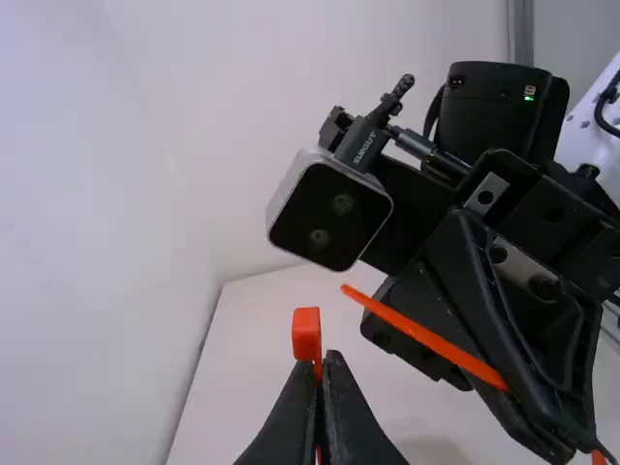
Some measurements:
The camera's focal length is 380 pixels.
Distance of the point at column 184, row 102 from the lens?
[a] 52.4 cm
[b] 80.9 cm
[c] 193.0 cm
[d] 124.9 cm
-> b
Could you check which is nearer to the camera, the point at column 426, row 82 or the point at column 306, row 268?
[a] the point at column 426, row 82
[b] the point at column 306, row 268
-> a
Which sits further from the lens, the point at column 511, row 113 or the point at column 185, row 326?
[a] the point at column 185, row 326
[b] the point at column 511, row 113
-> a
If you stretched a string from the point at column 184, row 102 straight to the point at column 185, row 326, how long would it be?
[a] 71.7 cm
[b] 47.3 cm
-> b
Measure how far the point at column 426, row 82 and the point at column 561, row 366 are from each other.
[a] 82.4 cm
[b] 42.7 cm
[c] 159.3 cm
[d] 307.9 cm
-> a
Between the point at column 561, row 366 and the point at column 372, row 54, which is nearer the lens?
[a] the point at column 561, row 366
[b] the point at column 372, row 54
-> a
